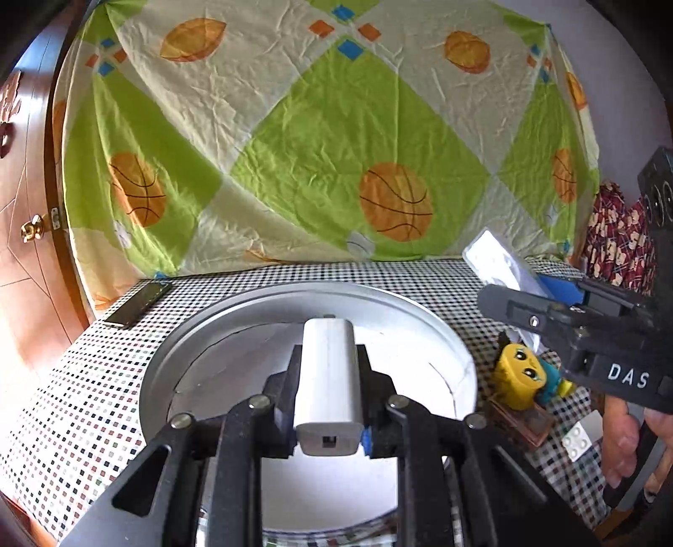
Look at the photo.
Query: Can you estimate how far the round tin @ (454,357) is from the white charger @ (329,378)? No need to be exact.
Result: 0.16 metres
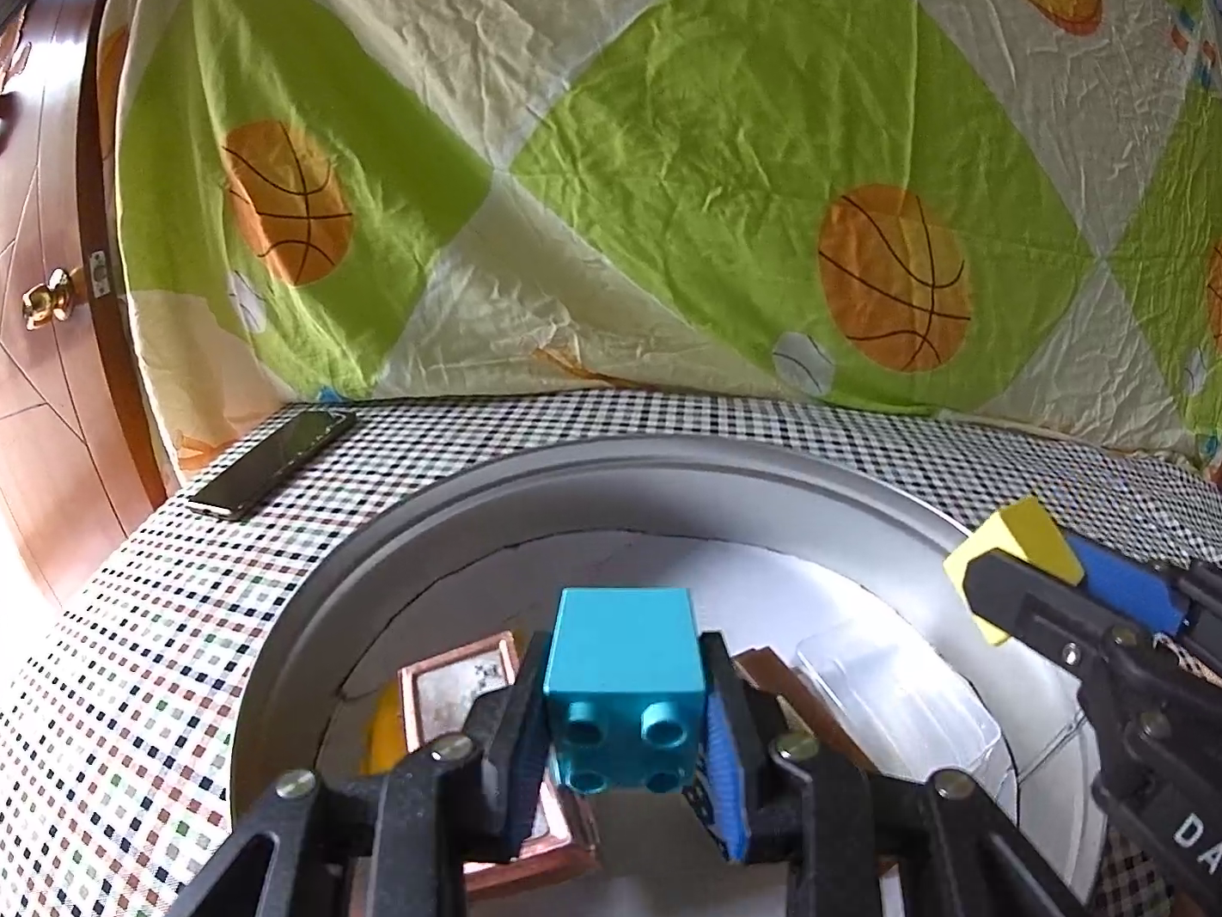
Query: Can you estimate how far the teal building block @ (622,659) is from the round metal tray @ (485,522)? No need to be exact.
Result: 0.14 metres
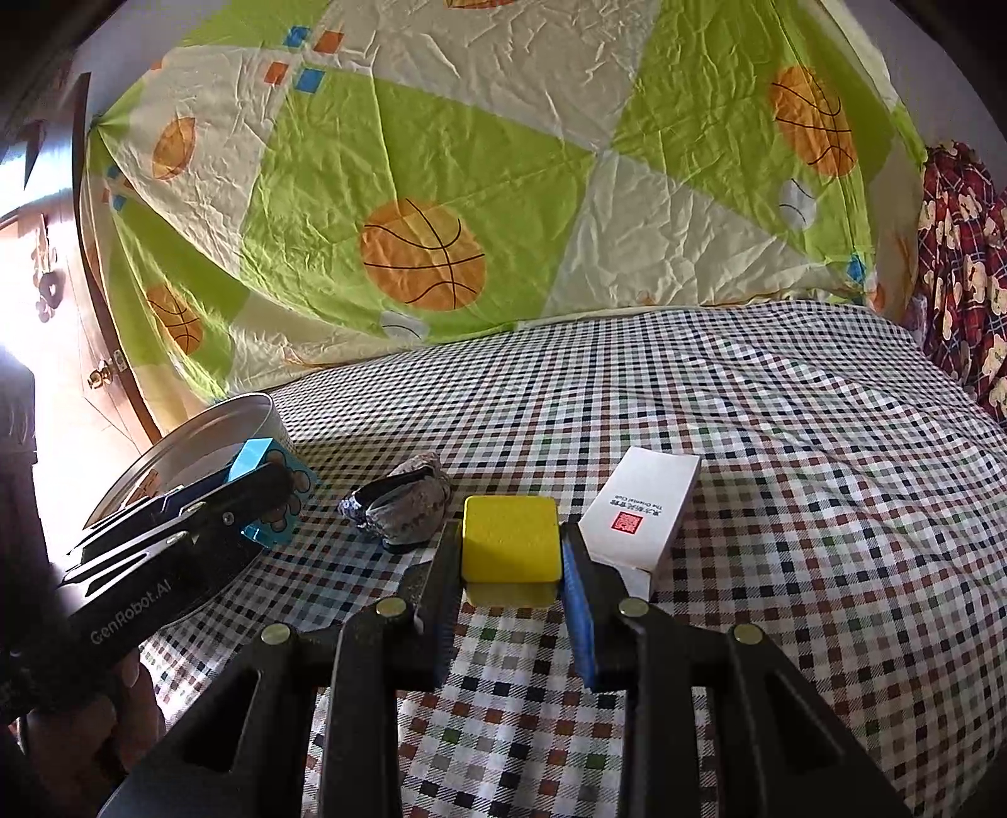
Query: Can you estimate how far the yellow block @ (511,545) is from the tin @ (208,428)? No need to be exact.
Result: 0.44 metres
